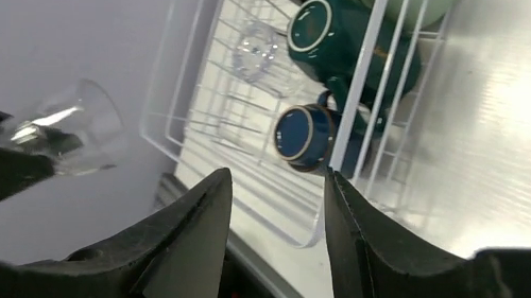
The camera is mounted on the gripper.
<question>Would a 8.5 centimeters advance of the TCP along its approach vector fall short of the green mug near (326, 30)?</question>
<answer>yes</answer>
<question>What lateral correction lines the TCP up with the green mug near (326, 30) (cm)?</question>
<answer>right by 3.2 centimeters</answer>
